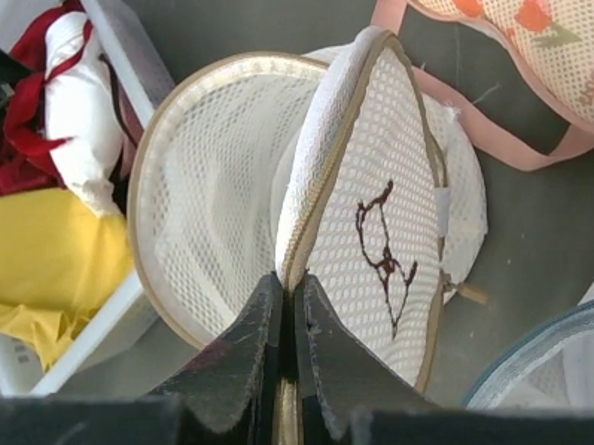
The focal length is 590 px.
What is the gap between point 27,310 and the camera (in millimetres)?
458

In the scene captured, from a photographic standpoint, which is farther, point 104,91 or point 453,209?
point 104,91

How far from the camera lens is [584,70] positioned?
28.7 cm

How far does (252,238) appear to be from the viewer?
1.153ft

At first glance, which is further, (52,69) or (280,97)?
(52,69)

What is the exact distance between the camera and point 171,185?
1.004ft

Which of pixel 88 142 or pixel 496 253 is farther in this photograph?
pixel 88 142

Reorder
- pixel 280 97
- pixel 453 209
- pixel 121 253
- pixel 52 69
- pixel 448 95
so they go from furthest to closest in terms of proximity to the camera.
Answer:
pixel 121 253 > pixel 52 69 > pixel 448 95 > pixel 453 209 > pixel 280 97

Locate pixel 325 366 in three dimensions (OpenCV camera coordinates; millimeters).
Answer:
(4, 22, 88)

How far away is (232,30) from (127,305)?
0.25m

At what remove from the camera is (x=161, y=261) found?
303mm

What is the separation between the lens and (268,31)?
1.524 feet

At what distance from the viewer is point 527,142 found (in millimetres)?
329

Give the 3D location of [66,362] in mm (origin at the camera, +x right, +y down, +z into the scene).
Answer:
(-163, 99, 416)

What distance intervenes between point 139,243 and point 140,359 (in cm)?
26.7

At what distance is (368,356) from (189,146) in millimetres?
229

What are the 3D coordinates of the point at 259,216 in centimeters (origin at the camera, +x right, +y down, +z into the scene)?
(-2.3, -0.4, 35.6)

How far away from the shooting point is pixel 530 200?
1.070ft

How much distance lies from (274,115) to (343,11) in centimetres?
15.3

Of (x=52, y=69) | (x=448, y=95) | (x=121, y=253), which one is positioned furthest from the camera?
(x=121, y=253)

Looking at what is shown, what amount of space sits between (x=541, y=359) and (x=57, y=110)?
0.35 metres

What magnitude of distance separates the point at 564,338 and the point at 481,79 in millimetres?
204

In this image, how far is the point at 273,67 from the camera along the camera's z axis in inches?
10.86
